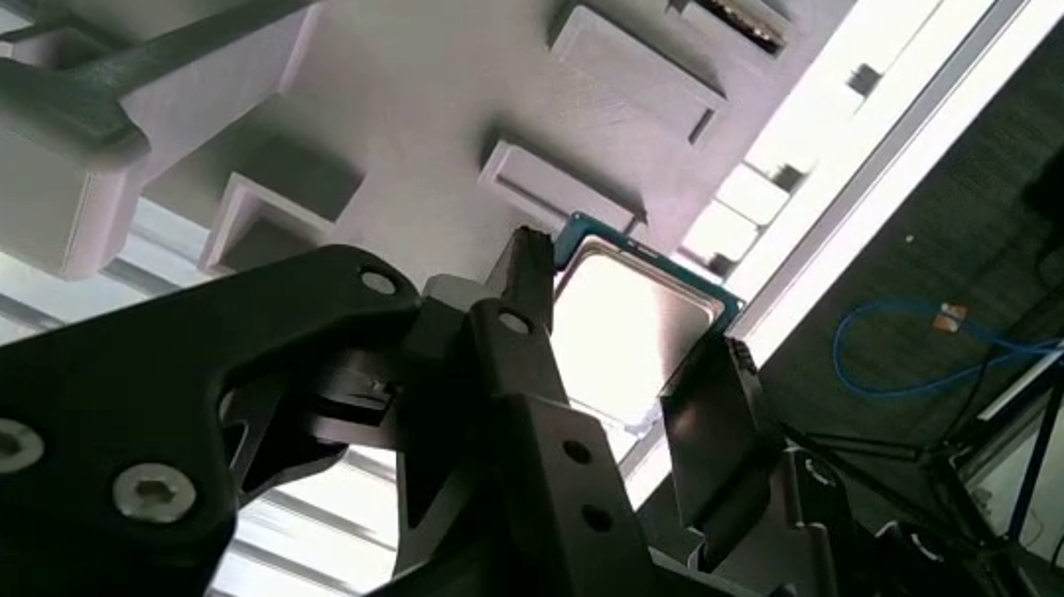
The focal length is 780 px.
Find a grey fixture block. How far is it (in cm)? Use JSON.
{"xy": [594, 44], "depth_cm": 23.7}
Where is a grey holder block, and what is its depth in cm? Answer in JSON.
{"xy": [50, 152], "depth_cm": 12.6}
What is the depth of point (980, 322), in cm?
126.5
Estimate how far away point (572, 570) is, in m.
0.073
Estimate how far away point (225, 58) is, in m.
0.186
